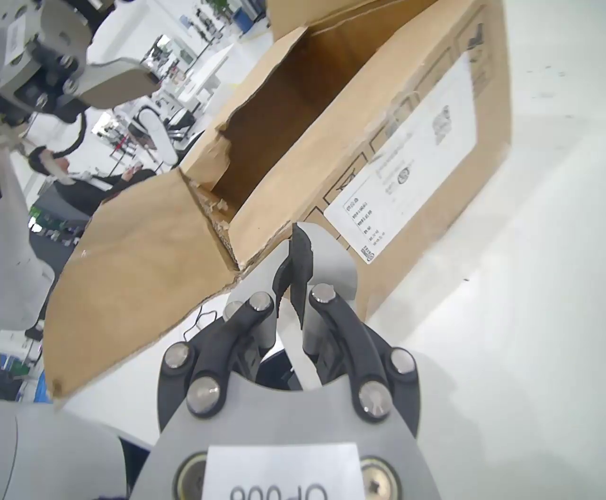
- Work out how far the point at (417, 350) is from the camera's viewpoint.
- 7.7 inches
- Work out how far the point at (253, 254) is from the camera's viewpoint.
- 5.3 inches
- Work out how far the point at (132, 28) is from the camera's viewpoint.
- 196.1 inches
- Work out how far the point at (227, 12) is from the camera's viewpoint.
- 202.2 inches
